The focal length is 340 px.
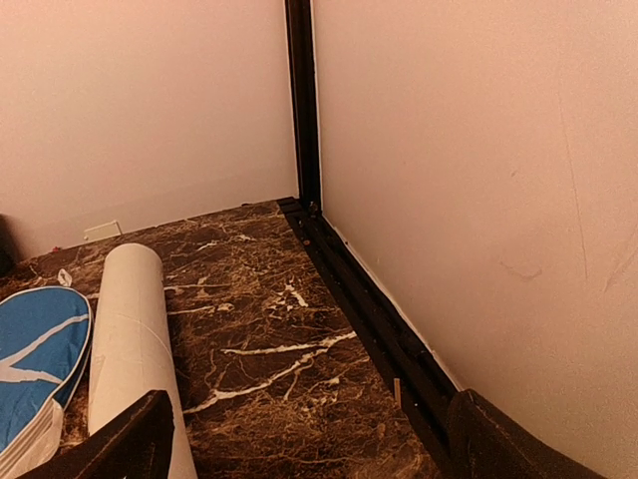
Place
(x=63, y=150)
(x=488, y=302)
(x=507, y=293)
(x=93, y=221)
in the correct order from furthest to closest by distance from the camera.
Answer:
(x=93, y=221) > (x=63, y=150) > (x=488, y=302) > (x=507, y=293)

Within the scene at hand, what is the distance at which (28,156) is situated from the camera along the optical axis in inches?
15.37

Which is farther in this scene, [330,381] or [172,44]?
[172,44]

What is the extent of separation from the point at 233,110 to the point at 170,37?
14.8cm

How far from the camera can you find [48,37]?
12.82 inches

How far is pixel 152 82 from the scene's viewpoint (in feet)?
1.375

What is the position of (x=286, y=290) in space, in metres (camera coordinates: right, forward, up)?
(-0.024, 0.347, -0.052)

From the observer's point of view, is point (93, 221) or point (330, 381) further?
point (93, 221)

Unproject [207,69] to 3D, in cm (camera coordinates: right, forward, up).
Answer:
(-14.8, 43.9, 24.8)

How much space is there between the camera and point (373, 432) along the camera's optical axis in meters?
0.210

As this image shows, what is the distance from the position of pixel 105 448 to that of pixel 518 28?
252 mm

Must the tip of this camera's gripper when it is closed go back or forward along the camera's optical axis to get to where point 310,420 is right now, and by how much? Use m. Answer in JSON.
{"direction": "forward", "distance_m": 0.128}

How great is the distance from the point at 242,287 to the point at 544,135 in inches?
11.96

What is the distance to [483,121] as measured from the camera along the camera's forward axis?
197 mm

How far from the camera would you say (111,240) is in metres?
0.455

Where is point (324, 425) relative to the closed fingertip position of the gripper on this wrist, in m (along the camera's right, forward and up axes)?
(0.010, 0.124, -0.079)

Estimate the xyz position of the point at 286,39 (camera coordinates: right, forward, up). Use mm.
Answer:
(-34, 451, 300)

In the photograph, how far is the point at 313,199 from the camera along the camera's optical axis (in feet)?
1.851

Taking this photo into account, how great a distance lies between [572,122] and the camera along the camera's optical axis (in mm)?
133

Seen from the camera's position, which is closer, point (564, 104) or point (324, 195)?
point (564, 104)

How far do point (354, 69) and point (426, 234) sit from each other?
7.97 inches

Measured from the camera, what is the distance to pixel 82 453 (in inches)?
2.17

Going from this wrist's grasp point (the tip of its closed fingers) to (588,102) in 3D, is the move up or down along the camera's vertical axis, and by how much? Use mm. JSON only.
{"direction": "up", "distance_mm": 120}

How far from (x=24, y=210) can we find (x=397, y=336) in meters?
0.575

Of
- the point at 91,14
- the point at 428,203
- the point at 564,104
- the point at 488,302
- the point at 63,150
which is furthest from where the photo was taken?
the point at 63,150

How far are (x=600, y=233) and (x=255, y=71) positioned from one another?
0.474 metres

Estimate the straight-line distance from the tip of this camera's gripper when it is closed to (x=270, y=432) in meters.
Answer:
0.149
